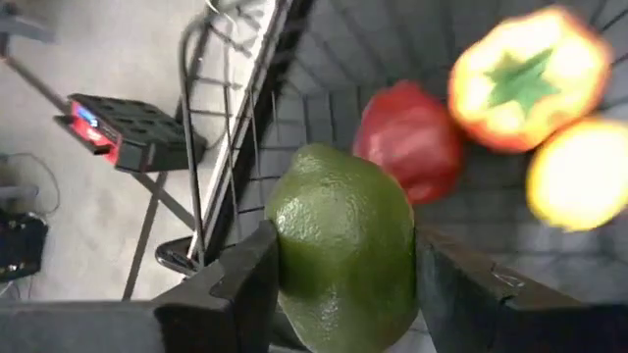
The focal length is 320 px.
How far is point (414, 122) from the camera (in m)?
0.204
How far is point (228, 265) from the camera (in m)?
0.072
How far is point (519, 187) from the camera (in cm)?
23.6
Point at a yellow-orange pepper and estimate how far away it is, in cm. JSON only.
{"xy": [528, 77], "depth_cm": 17.5}
